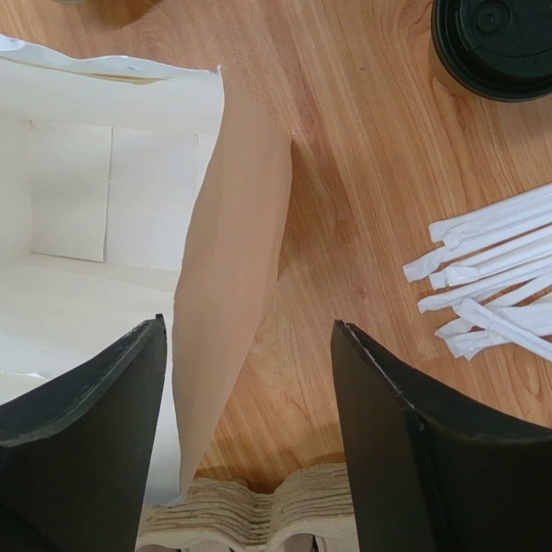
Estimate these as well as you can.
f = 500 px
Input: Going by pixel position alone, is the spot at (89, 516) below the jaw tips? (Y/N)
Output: Y.
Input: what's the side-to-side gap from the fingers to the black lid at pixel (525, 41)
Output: For the black lid at pixel (525, 41): 138 mm to the right.
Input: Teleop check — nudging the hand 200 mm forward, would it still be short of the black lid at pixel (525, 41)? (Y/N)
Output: N.
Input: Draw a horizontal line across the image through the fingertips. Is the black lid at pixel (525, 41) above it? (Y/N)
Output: Y.
